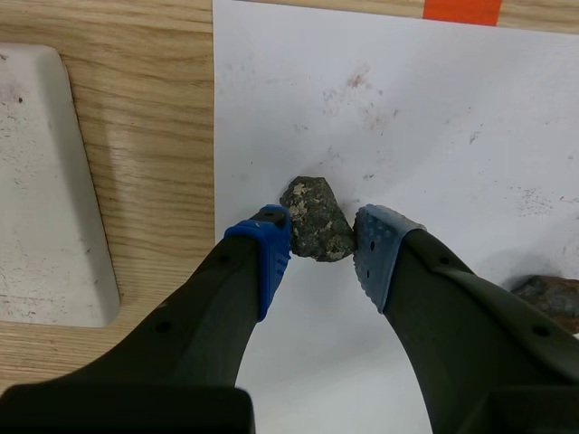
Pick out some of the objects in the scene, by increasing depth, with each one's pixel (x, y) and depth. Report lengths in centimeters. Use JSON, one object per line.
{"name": "white paper sheet", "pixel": [469, 133], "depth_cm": 10.9}
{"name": "dark brown rock", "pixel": [557, 297], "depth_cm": 11.6}

